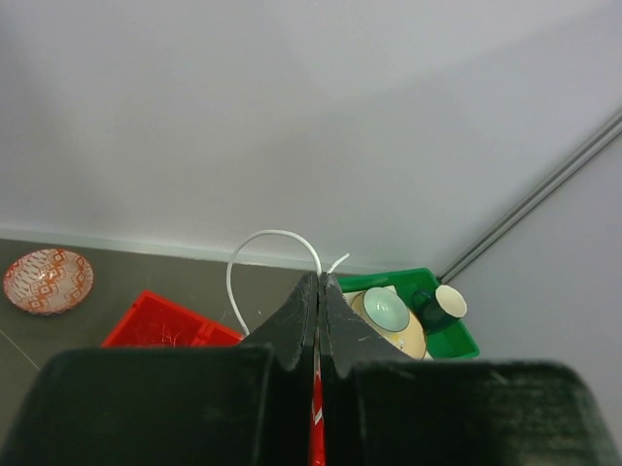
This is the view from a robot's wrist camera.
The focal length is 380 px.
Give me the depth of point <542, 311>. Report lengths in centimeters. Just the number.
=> 84.8
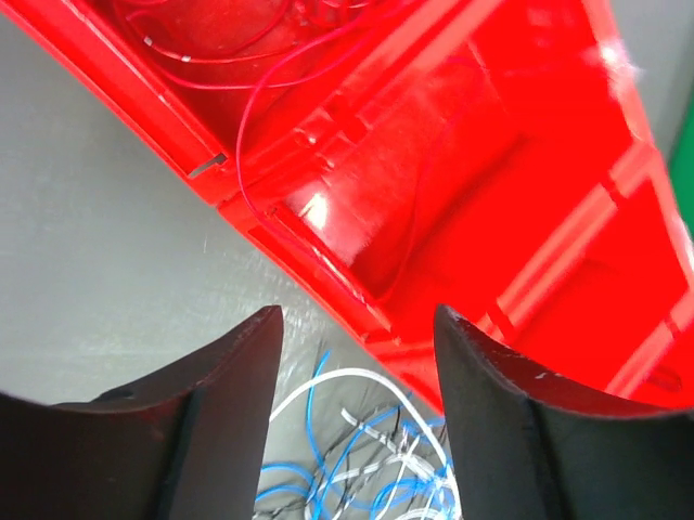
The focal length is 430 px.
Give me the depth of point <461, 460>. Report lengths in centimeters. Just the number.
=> 10.6
